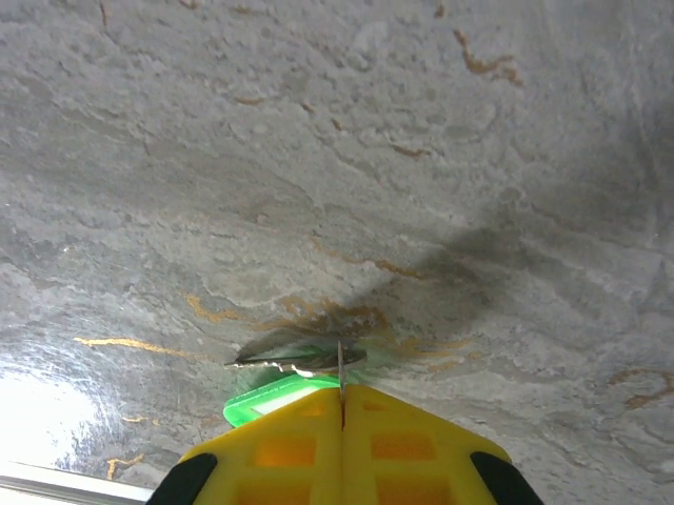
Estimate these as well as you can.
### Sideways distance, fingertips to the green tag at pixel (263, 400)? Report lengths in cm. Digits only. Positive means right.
-2

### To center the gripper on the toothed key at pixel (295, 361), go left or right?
left

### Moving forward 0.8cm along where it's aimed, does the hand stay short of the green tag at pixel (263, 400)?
yes

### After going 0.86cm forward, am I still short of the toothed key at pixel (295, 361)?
yes

